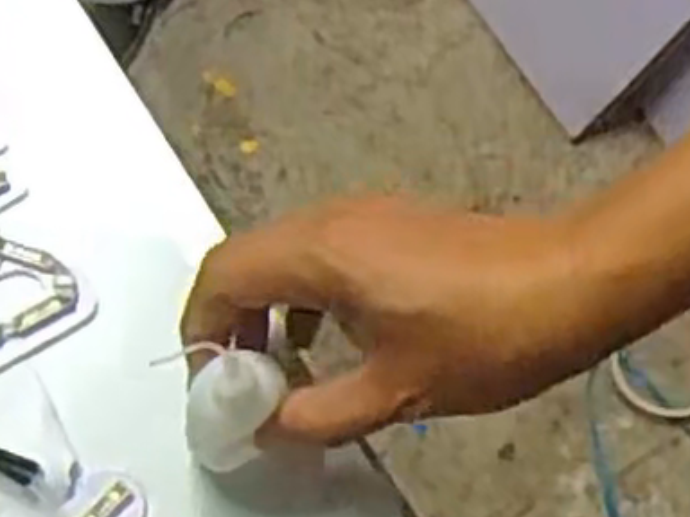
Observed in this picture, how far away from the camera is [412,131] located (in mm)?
1405

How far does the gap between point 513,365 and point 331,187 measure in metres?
0.95

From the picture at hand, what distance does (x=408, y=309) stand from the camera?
43.1cm

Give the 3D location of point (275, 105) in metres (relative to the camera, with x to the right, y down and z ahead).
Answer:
(-0.073, -0.162, 1.392)

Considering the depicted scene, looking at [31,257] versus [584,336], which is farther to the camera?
[31,257]

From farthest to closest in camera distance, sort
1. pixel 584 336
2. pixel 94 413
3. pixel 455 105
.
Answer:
pixel 455 105
pixel 94 413
pixel 584 336

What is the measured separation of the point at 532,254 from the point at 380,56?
996mm

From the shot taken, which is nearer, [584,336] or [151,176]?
[584,336]

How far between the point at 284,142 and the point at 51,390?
0.89 m

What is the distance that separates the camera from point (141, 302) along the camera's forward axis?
53.1cm

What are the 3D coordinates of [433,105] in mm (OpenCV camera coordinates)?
(93, -162, 1409)

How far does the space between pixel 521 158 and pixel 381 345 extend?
988mm

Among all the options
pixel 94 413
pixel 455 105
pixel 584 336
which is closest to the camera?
pixel 584 336

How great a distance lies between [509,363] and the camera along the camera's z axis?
0.44m

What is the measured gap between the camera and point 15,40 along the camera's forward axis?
0.57 metres

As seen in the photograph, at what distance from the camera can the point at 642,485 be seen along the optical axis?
1.29 m

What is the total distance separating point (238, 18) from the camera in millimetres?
1416

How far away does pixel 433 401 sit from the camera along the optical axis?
0.44 metres

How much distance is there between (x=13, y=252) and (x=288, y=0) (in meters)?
0.94

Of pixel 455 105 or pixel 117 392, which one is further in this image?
pixel 455 105

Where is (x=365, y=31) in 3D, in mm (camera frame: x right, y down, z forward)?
(21, -241, 1415)

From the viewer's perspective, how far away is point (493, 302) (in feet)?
1.42

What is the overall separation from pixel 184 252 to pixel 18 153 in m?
0.09
